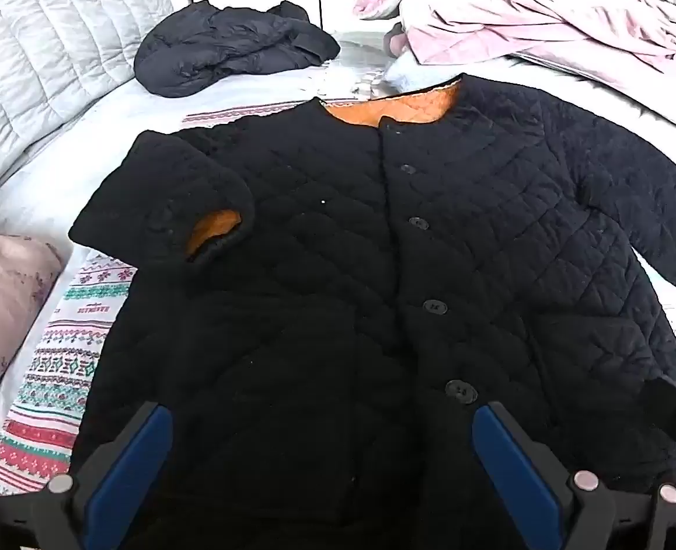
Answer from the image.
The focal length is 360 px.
The camera is separated from the spot at pixel (609, 251) by 0.33 meters.
The range from the camera to the spot at pixel (150, 334) is 0.25 meters.
From the viewpoint of this photo, the spot at pixel (214, 432) is 0.20 meters away.
A straight line from the spot at pixel (150, 334) to the spot at pixel (183, 469) would be 0.11 meters long.
The spot at pixel (503, 130) lies at roughly 0.44 meters from the camera.
A straight line from the spot at pixel (214, 432) to the spot at pixel (503, 130) would be 0.50 meters long.
